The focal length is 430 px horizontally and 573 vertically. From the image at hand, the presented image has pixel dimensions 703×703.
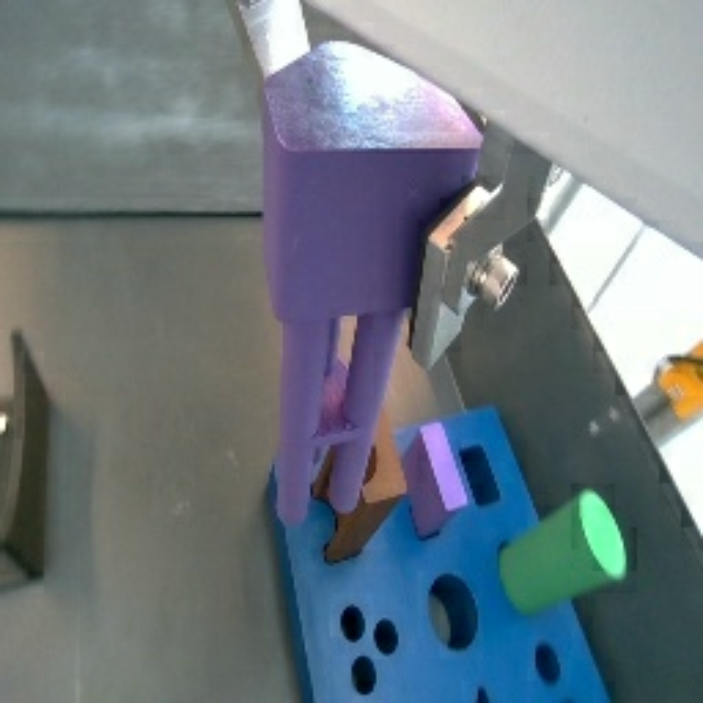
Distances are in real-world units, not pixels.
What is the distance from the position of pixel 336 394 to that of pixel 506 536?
0.26m

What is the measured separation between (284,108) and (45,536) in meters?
0.34

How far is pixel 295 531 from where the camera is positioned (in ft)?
1.09

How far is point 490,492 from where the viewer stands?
40.7 cm

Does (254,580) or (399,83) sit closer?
(399,83)

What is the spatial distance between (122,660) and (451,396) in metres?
0.36

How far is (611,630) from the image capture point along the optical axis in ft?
1.17

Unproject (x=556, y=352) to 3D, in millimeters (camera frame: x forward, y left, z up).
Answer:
(404, -201, -1)

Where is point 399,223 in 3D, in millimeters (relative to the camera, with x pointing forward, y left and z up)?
(125, -16, 28)

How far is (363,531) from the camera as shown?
0.29 m

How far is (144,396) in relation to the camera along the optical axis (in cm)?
39.9

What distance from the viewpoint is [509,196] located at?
100 millimetres

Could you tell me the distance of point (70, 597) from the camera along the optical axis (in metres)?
0.32

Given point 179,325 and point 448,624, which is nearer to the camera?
point 448,624

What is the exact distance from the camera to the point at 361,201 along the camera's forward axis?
119 mm

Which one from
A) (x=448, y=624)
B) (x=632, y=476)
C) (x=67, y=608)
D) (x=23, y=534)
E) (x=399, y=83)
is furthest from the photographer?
(x=448, y=624)

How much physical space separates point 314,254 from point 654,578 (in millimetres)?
358

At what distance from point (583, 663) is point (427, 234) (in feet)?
1.16

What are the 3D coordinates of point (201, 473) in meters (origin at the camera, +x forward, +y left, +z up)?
(0.383, 0.127, -0.082)

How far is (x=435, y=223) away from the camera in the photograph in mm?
123

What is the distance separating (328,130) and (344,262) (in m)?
0.03

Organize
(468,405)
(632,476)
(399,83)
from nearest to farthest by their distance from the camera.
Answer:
(399,83)
(632,476)
(468,405)

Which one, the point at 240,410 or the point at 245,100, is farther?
the point at 245,100
